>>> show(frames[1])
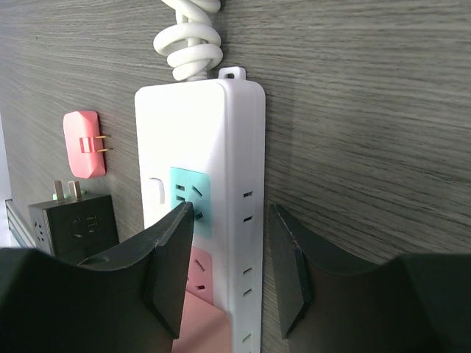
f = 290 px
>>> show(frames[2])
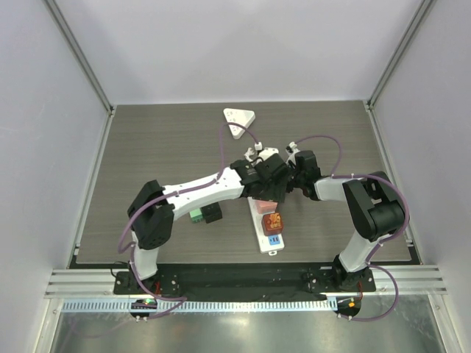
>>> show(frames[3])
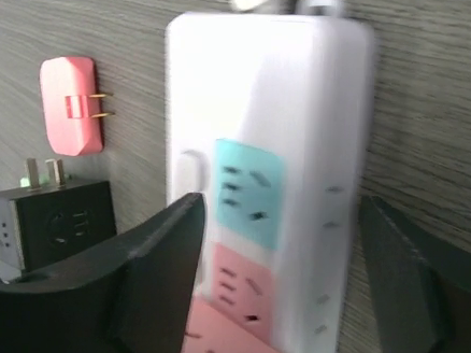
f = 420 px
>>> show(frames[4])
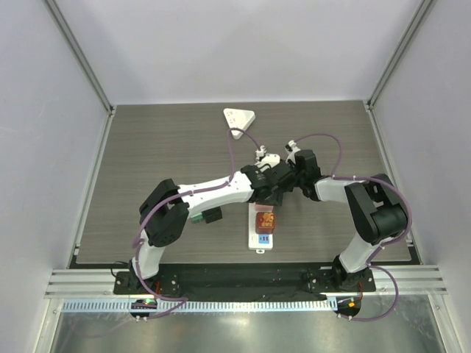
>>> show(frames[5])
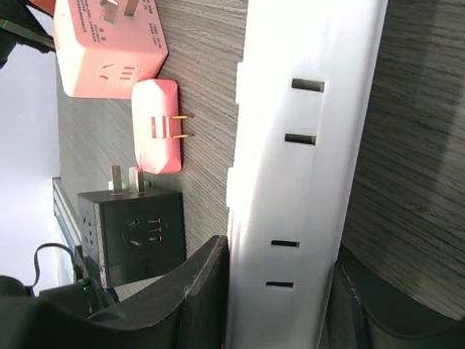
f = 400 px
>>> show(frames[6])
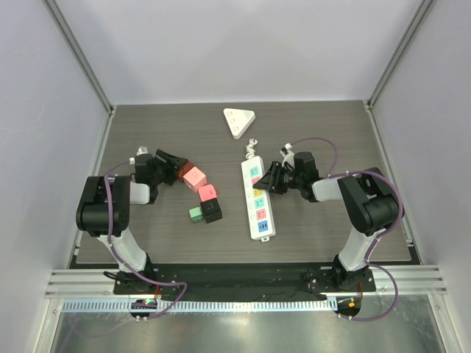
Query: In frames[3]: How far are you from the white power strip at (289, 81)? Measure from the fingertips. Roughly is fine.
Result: about 45 mm
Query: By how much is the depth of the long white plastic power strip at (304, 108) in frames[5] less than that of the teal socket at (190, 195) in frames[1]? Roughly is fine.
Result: 53 mm
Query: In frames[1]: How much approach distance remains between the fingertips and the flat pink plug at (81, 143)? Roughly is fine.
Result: about 116 mm
